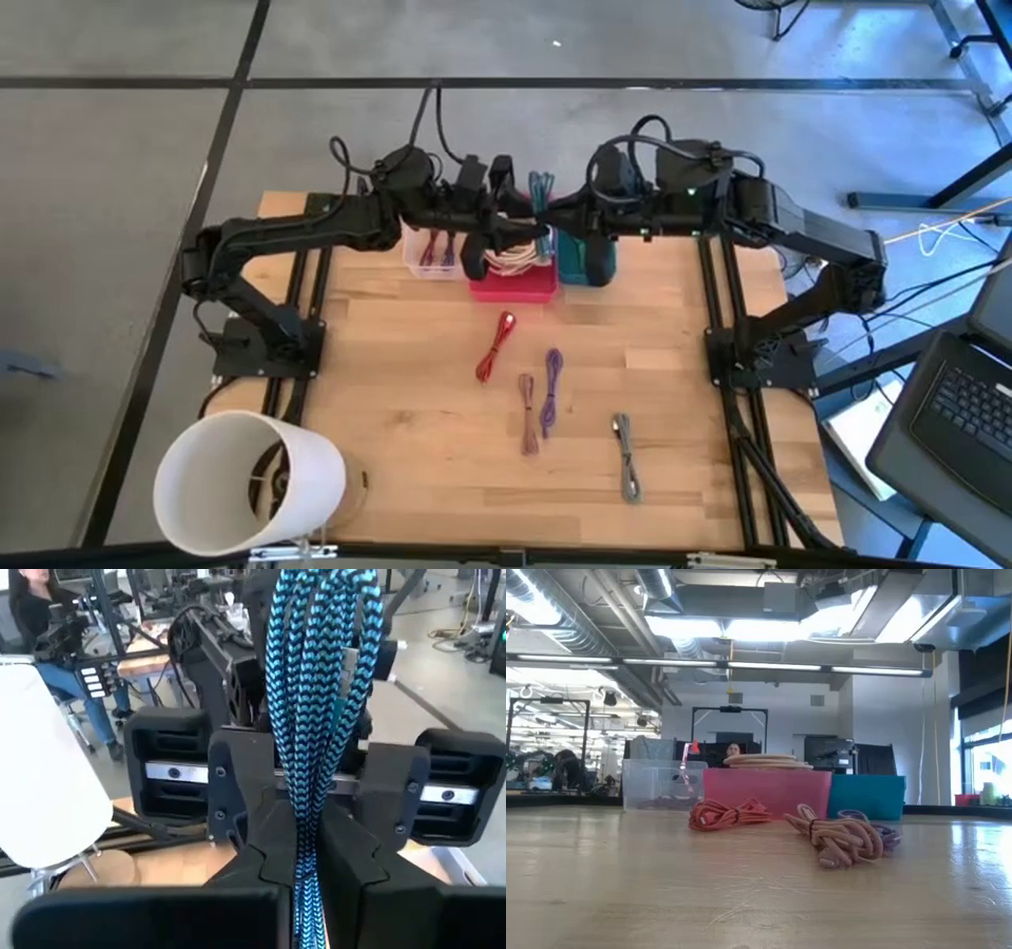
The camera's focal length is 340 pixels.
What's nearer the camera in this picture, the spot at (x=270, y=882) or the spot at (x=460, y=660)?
The nearer one is the spot at (x=270, y=882).
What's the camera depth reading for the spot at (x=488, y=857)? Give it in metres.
Depth: 1.5 m.
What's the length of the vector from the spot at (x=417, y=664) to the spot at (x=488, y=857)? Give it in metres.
They're about 2.6 m apart.
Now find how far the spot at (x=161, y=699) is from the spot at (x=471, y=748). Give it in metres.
2.1 m or so.
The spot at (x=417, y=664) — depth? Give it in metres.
3.6 m from the camera.
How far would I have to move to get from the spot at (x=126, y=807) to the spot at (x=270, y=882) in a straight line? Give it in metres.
Estimated: 0.8 m.
